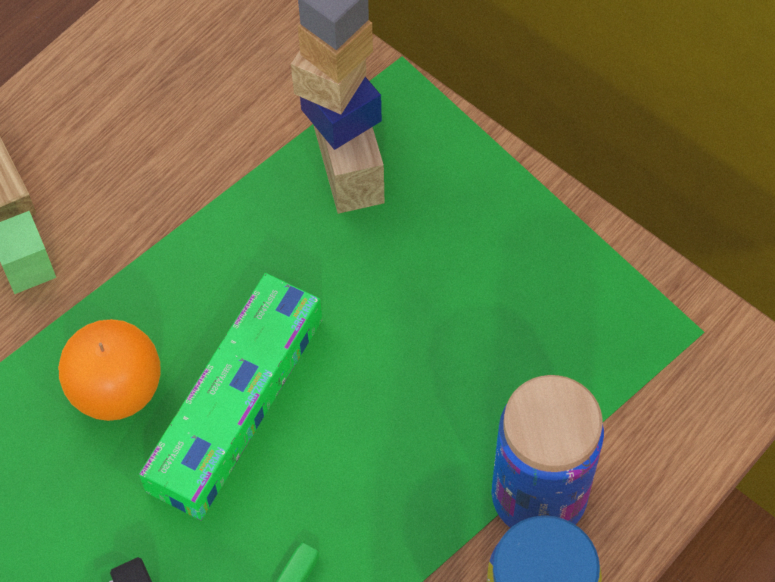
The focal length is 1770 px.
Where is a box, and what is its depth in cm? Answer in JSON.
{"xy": [231, 396], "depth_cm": 125.1}
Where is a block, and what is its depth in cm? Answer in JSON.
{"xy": [23, 253], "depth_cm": 129.6}
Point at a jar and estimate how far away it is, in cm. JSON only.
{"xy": [546, 451], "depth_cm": 112.0}
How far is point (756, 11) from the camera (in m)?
1.36
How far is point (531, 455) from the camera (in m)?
1.12
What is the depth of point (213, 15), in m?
1.45
